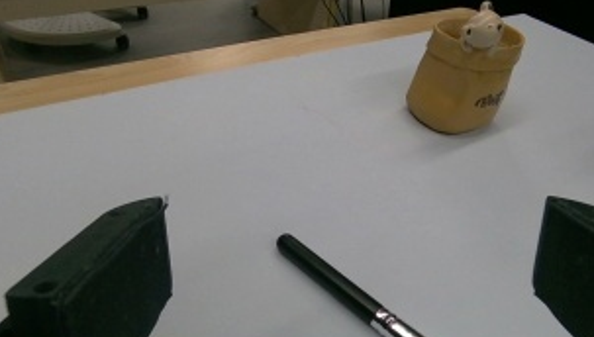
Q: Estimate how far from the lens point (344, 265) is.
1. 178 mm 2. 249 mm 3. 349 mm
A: 2
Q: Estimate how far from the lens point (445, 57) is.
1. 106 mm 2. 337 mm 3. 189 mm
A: 2
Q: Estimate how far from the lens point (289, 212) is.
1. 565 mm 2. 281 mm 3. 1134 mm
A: 2
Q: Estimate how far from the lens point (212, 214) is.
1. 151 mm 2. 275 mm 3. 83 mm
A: 2
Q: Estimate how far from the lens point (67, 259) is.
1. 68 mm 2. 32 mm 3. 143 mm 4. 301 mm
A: 1
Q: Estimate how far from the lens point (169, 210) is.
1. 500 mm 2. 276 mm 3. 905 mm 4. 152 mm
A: 2
